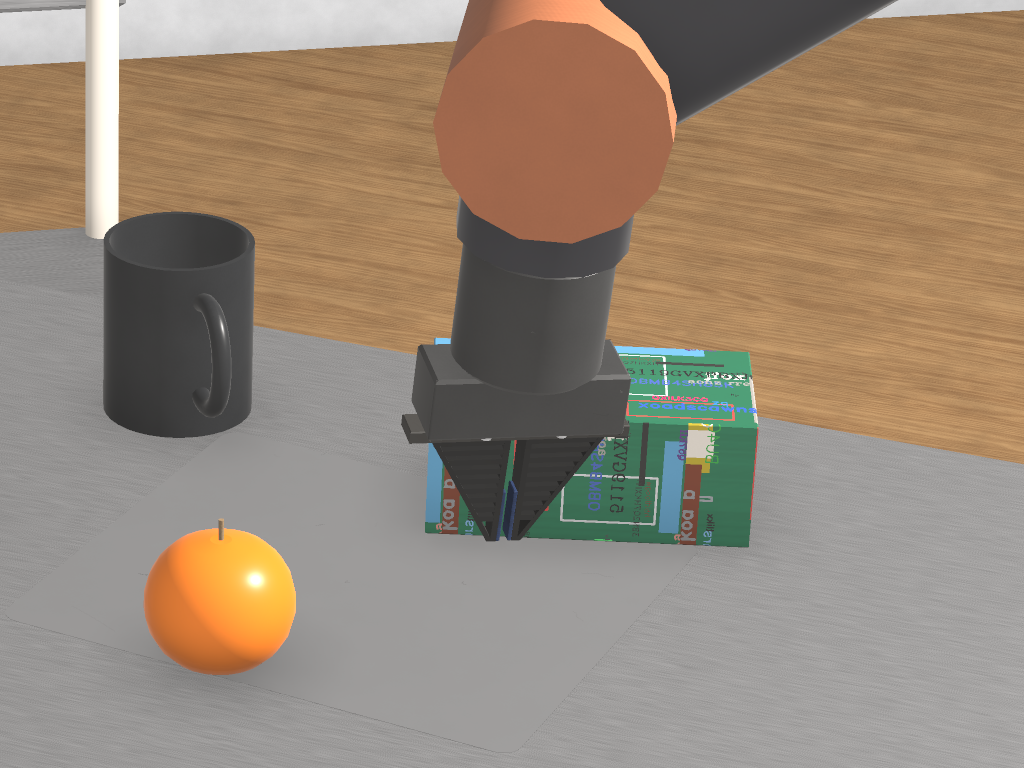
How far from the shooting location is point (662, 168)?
1.522 m

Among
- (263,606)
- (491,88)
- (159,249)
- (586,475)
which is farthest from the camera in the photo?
(159,249)

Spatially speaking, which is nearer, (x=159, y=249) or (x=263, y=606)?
(x=263, y=606)

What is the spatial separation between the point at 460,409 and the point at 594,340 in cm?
6.5

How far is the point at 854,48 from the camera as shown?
200.82 inches

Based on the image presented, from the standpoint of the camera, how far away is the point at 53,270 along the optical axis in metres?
3.162

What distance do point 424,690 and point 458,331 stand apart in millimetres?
208

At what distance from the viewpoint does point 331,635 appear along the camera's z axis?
1.782 metres

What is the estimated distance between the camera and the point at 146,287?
1.930 m

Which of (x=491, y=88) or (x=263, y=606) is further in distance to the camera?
(x=263, y=606)

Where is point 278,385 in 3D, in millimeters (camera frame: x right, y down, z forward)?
(-125, 1, 2028)

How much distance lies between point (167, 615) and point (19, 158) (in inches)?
116.04

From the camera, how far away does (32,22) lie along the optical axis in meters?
4.872

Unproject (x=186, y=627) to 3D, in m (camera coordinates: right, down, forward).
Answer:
(-0.147, 0.110, 1.709)

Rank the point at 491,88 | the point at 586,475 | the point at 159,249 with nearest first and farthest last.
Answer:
1. the point at 491,88
2. the point at 586,475
3. the point at 159,249

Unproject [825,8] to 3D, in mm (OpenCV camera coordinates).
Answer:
(126, -151, 1515)

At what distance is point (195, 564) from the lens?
1712 mm

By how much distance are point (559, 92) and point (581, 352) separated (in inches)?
5.42

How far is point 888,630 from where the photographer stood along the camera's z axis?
1.813 m

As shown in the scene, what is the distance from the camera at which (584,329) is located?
5.238ft

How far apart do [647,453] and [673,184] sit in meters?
2.784

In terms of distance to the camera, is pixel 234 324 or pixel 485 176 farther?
pixel 234 324

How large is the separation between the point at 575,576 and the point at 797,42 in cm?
40.3
